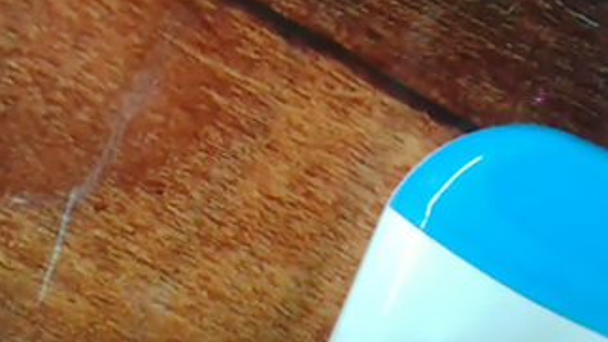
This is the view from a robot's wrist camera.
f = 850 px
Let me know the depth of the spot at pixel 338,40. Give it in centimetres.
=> 27.5 cm
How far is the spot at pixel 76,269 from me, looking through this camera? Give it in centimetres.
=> 27.4 cm
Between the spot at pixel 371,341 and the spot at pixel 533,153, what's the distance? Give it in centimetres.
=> 7.7 cm
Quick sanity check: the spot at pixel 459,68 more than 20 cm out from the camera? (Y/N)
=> Y
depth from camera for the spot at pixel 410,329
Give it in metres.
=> 0.261 m
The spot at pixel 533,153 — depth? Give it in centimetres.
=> 26.8 cm
